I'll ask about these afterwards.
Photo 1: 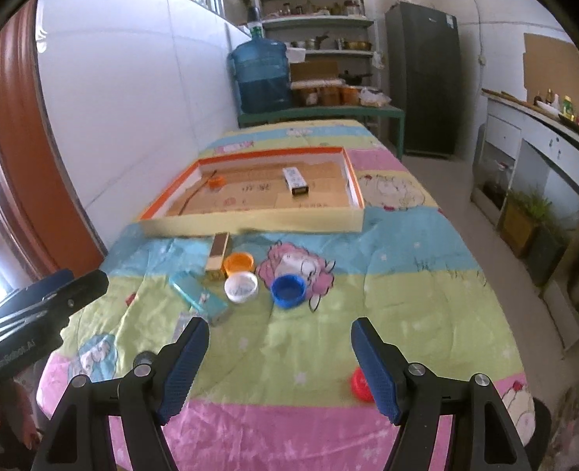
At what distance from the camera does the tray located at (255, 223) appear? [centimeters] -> 27.8 cm.
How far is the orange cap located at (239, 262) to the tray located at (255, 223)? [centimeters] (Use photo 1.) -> 5.5 cm.
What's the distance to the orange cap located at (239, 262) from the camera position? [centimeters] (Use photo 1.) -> 24.5 cm.
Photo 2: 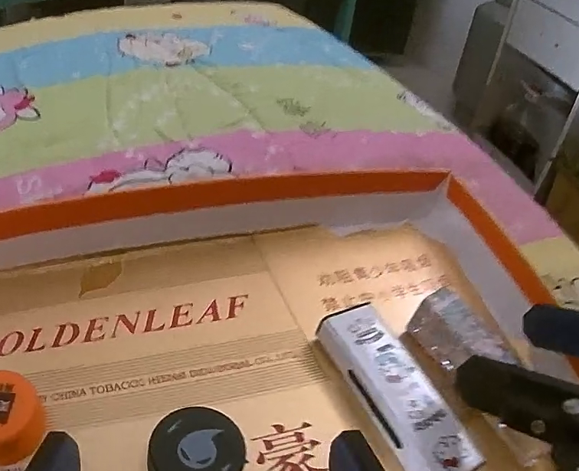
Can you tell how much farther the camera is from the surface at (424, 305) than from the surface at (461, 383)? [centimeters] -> 3.5 cm.
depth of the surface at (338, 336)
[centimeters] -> 16.8 cm.
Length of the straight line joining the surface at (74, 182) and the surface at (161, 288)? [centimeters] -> 9.6 cm.
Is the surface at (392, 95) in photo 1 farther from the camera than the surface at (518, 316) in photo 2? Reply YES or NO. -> YES.
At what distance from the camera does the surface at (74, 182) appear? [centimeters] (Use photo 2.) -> 23.8 cm.
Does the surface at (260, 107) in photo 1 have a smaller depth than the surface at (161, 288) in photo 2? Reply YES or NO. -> NO.
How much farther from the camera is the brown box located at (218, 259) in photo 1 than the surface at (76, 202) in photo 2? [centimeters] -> 6.0 cm.
